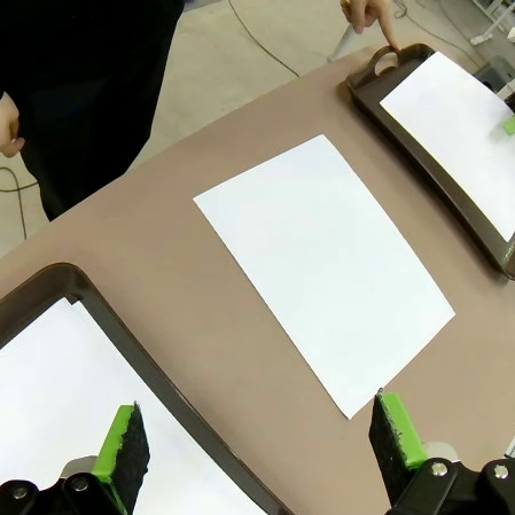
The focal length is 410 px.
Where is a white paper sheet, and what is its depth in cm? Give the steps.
Location: (310, 235)
Edge pixels: (262, 165), (402, 367)
Apparent size = √((402 − 262)² + (367 − 165)²) = 246 px
True size ≈ 29.2 cm
Depth = focal length × true size / apparent size = 410 × 29.2 / 246 = 48.7 cm
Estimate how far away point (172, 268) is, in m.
0.422
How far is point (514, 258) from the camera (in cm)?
54.6
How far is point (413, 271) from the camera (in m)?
0.497
